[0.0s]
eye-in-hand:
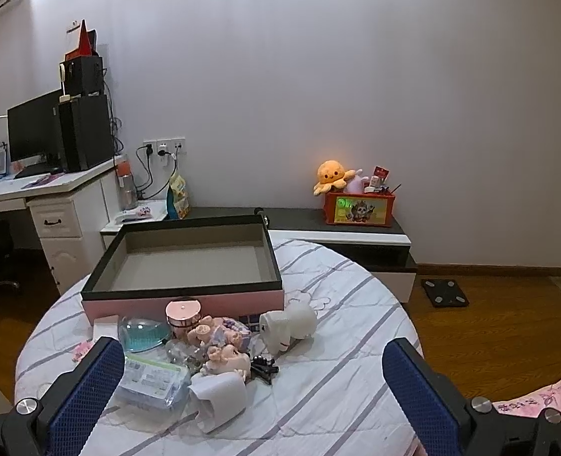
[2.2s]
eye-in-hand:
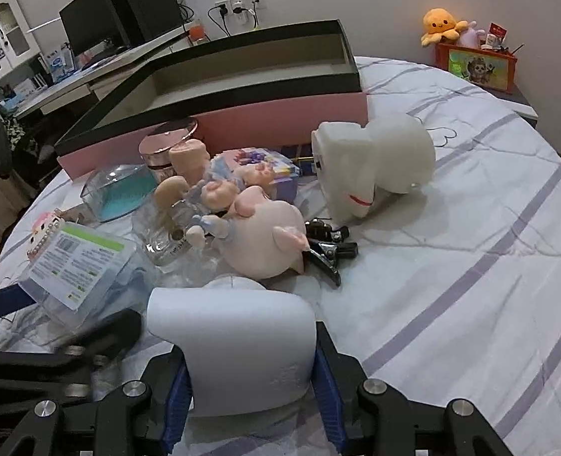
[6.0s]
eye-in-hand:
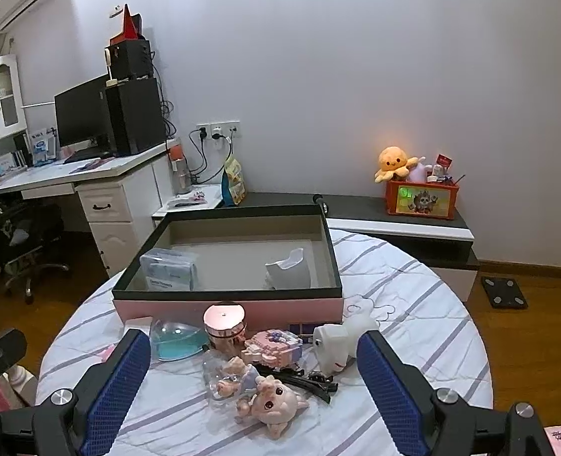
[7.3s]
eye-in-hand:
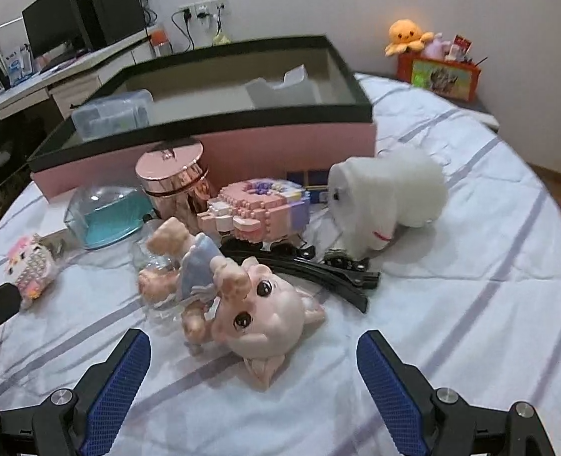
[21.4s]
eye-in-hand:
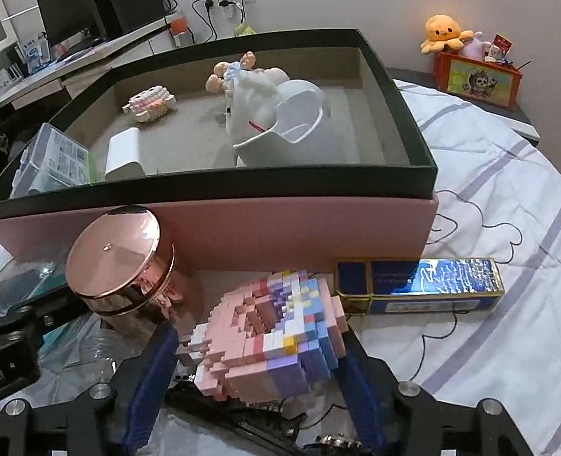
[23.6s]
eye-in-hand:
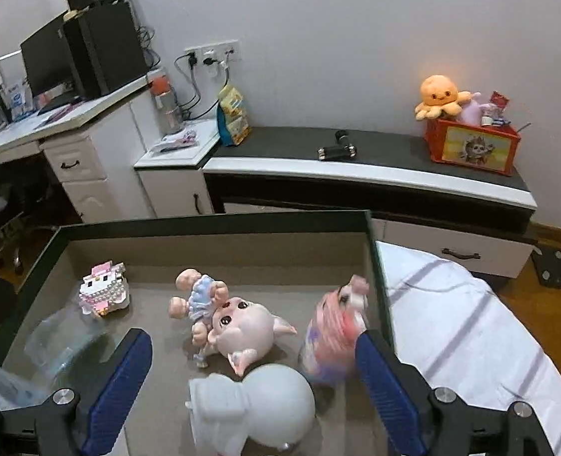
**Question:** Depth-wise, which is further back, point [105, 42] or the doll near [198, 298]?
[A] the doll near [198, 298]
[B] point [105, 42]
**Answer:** [B] point [105, 42]

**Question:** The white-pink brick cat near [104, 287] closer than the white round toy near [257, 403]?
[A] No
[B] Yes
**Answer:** [A] No

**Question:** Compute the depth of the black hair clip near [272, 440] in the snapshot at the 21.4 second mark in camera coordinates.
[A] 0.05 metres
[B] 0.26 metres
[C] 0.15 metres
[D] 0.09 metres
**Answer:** [D] 0.09 metres

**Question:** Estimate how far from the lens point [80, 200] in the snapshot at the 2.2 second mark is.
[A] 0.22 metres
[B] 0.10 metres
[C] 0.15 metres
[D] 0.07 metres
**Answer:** [A] 0.22 metres

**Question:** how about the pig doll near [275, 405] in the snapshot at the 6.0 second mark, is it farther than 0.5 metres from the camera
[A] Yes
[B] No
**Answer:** [B] No

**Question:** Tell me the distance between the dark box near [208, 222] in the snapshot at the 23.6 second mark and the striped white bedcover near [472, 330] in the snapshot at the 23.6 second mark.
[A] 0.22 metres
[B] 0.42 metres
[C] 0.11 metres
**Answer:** [A] 0.22 metres

